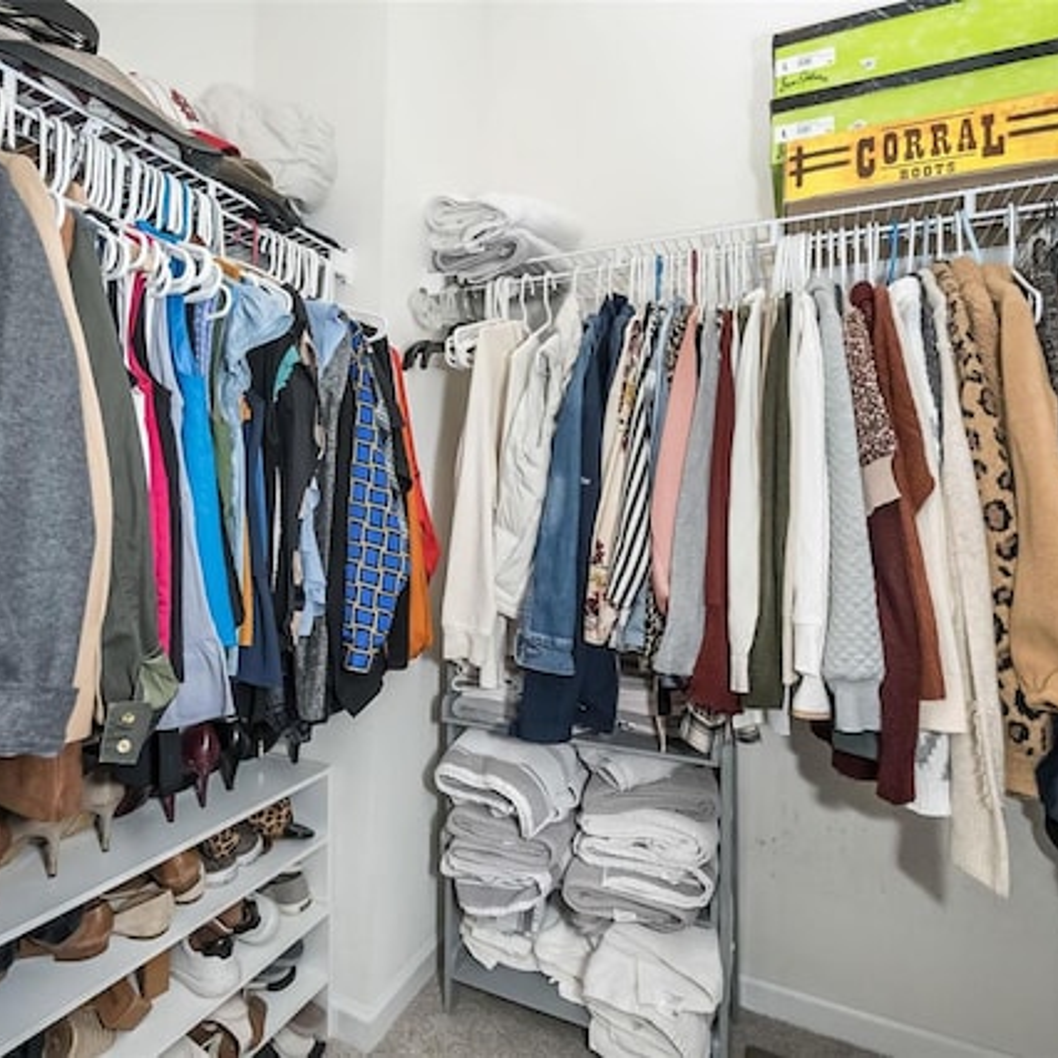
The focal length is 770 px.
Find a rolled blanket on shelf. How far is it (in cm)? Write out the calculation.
Position in the image: (497, 222)
Opposite edges: (425, 219), (582, 227)
Apparent span = sqrt((582 - 425)^2 + (227 - 219)^2) = 157 px
Real span: about 31.6 cm
Depth = focal length * real span / apparent span = 770 * 31.6 / 157 = 155.0 cm
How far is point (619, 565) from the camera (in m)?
1.230
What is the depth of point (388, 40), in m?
1.518
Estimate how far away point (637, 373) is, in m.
1.294
